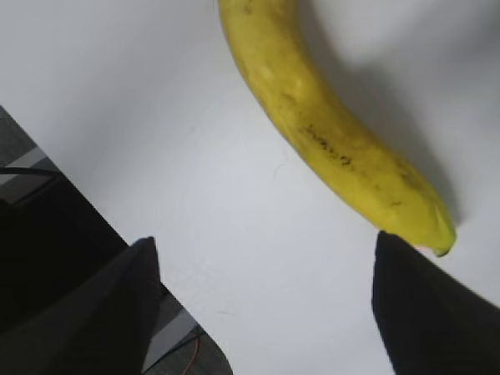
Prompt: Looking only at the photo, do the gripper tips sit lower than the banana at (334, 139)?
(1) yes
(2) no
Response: 1

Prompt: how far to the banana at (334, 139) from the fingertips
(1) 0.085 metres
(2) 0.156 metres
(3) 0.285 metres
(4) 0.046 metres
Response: 1

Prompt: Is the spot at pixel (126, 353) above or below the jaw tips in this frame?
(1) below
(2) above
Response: 1

